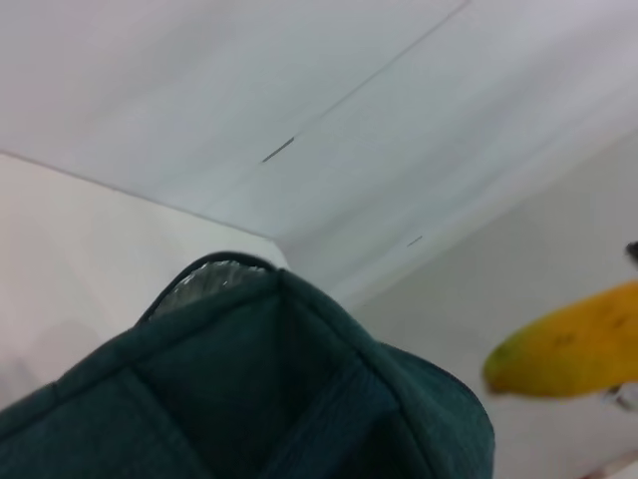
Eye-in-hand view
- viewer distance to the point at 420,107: 0.740 m.
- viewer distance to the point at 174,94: 0.489 m.
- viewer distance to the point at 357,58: 0.576 m.
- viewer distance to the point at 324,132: 0.674 m.
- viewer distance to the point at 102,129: 0.485 m.
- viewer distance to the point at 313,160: 0.721 m.
